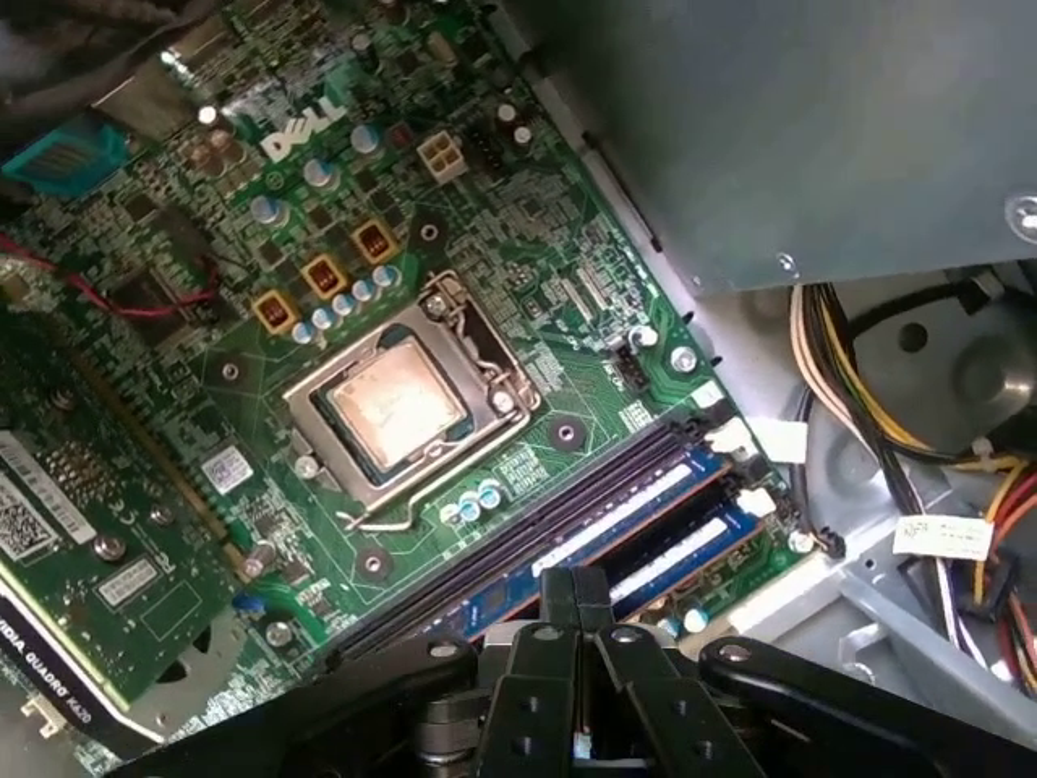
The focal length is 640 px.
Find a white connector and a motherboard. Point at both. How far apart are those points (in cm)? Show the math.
White connector: at (441, 153), depth ≈ 18.0 cm
Motherboard: at (358, 371), depth ≈ 19.4 cm
Gap in the image plane ≈ 6.7 cm
Depth gap = 19.4 - 18.0 = 1.4 cm
Distance = sqrt(gap in the image plane^2 + depth gap^2) = sqrt(6.7^2 + 1.4^2) = 6.8 cm
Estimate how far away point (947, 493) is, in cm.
21.4
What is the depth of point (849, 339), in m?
0.203
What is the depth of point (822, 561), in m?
0.217
